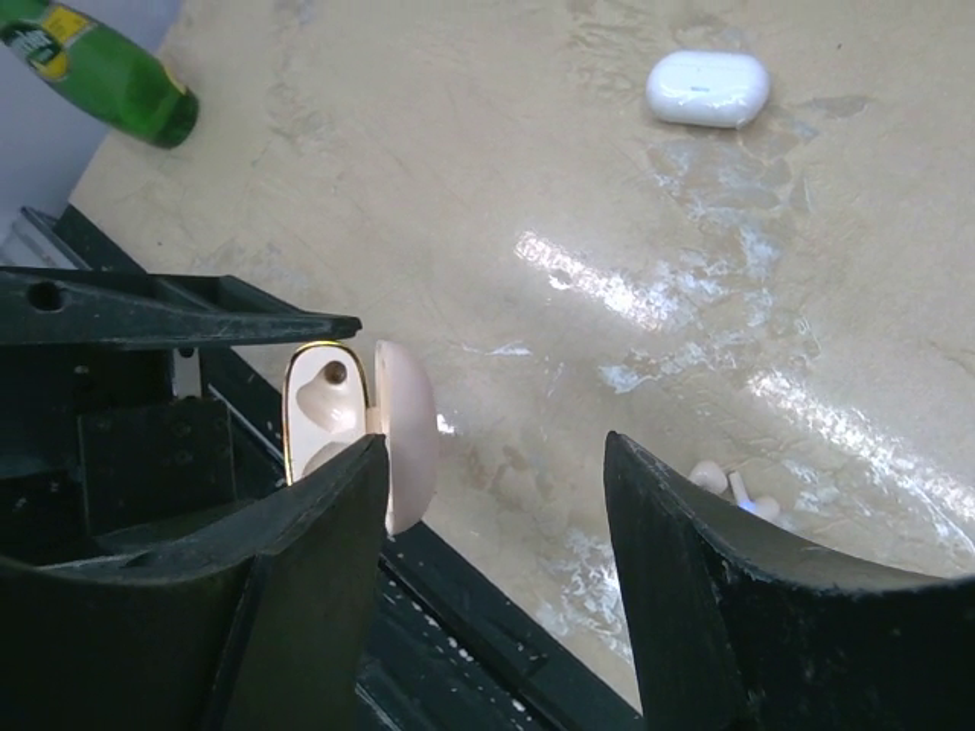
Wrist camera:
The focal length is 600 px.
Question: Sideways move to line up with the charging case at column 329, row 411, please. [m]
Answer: Left by 0.046 m

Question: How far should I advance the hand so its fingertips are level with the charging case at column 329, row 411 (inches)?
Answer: 0.7 in

